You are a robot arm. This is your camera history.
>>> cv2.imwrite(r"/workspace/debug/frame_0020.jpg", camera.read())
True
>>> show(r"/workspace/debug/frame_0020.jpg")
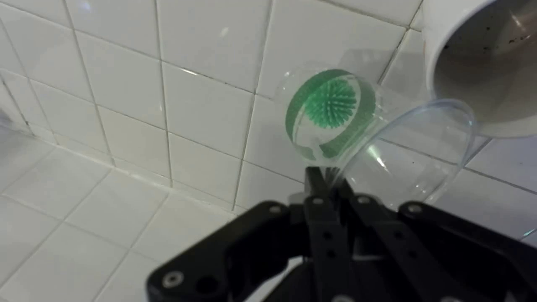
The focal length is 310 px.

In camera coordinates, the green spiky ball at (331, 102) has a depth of 17.5 centimeters.
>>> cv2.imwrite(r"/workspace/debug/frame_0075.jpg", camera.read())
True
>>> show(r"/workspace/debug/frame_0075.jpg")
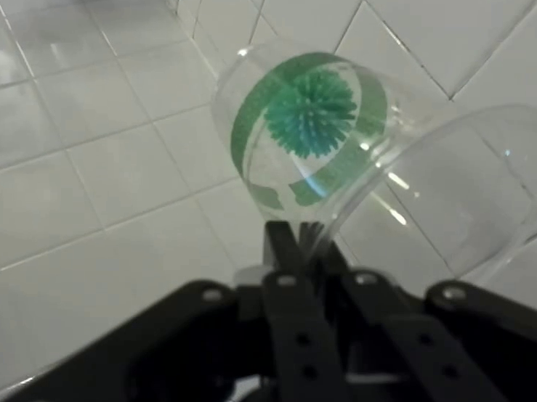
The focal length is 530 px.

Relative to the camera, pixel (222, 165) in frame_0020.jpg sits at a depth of 44.8 centimeters.
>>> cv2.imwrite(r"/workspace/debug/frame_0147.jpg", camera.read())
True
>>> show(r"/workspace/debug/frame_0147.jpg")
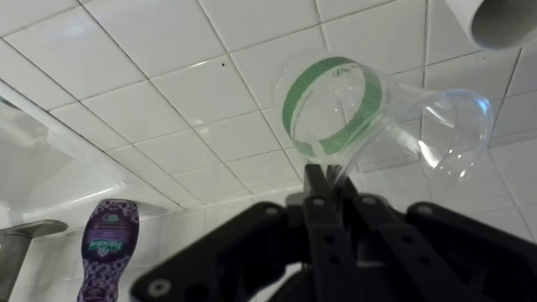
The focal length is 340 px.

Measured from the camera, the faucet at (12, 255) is 81.7 centimeters away.
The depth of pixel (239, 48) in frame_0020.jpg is 30.7 centimeters.
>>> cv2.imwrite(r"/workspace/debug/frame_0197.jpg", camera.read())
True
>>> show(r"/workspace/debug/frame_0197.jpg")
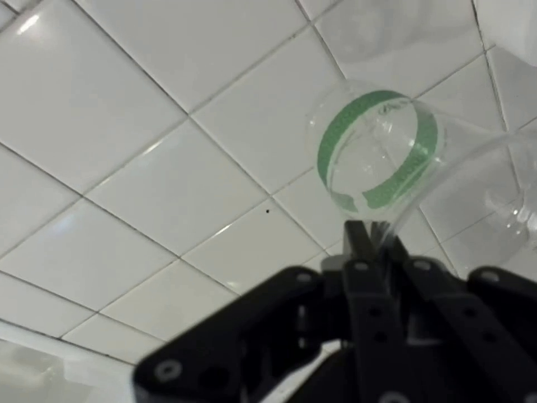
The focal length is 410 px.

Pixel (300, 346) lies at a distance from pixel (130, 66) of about 23.3 centimeters.
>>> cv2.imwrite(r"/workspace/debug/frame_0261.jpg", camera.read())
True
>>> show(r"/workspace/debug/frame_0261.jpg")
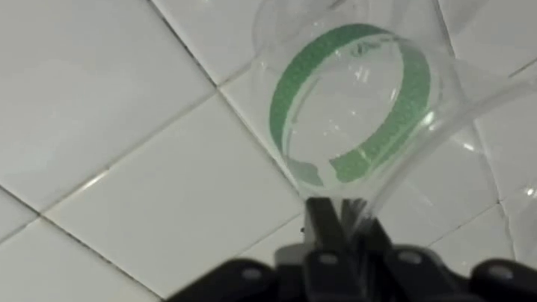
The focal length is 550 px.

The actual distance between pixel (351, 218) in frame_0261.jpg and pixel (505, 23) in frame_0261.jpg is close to 20.5 centimeters.
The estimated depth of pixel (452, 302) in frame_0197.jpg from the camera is 9.8 centimeters.
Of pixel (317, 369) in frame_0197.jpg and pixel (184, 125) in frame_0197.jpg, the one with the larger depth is pixel (184, 125) in frame_0197.jpg.
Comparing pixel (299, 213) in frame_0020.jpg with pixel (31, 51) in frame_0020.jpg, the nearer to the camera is pixel (299, 213) in frame_0020.jpg.
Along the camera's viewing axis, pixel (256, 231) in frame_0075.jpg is 62.0 centimeters out.
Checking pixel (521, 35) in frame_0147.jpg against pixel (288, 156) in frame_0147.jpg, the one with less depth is pixel (521, 35) in frame_0147.jpg.
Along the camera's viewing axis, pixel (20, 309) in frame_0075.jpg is 50.1 centimeters out.
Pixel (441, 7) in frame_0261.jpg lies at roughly 28.6 centimeters from the camera.
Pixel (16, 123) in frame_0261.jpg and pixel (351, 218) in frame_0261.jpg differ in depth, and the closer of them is pixel (351, 218) in frame_0261.jpg.
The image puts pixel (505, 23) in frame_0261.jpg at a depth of 30.9 centimeters.
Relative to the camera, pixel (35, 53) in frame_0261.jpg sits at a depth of 22.5 centimeters.
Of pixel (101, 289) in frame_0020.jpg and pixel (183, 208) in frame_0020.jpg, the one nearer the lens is pixel (101, 289) in frame_0020.jpg.
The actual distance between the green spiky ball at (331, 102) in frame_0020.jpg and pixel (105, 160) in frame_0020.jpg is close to 49.5 centimeters.
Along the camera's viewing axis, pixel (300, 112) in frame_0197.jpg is 33.7 centimeters out.
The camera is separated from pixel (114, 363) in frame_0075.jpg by 9.5 centimeters.
